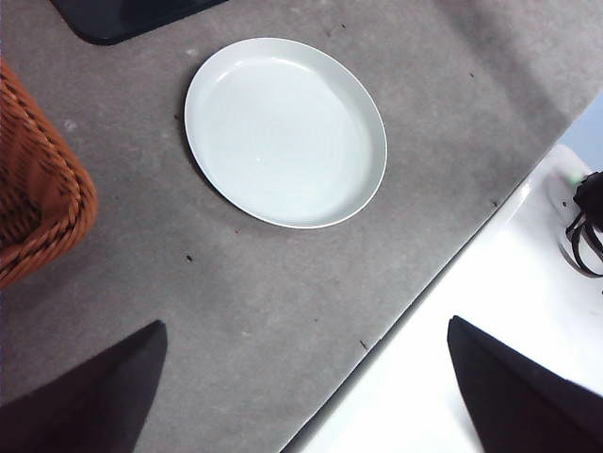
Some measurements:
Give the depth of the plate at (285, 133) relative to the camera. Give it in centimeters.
Depth: 39.4 cm.

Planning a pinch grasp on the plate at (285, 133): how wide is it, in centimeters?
It's about 18.9 cm across.

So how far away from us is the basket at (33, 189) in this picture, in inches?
It's 11.3 in away.

